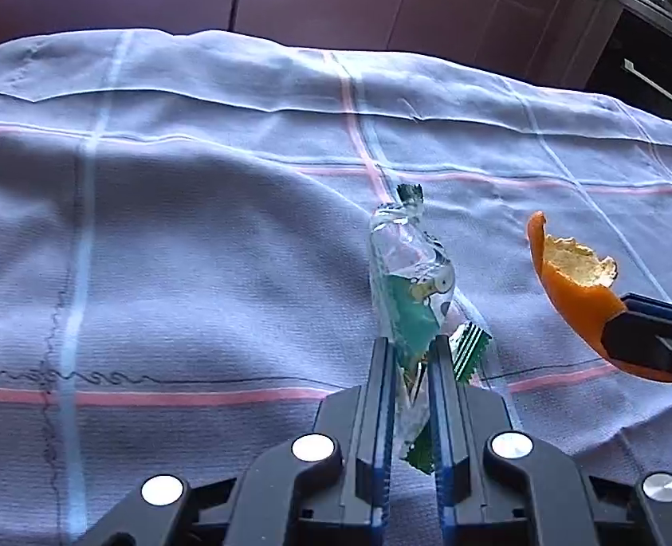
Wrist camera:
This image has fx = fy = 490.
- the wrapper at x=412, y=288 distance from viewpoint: 5 inches
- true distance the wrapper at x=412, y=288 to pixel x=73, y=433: 5 inches
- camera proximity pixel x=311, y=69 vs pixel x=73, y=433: Pixel x=73, y=433
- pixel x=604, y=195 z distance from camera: 13 inches
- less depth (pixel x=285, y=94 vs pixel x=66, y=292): Pixel x=66, y=292
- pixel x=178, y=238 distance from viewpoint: 8 inches
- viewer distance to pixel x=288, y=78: 13 inches
